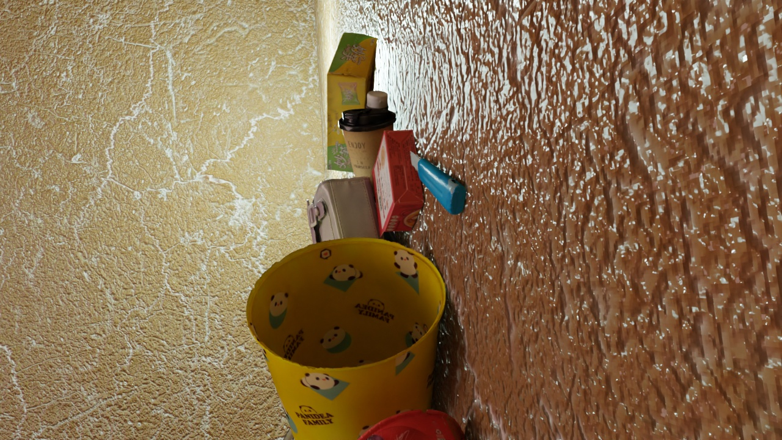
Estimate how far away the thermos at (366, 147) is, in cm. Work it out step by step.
Edge pixels: (367, 108), (367, 177)
True size across the line of sight ≈ 11.3 cm
Size in pixels = 177 - 108 = 69 px
Focal length ≈ 560 px
Depth = focal length × true size / size in pixels = 560 × 11.3 / 69 = 91.7 cm
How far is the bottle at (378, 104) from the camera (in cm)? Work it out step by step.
Edge pixels: (369, 91), (371, 176)
True size across the line of sight ≈ 15.0 cm
Size in pixels = √((371 - 369)² + (176 - 91)²) = 85 px
Depth = focal length × true size / size in pixels = 560 × 15.0 / 85 = 98.8 cm
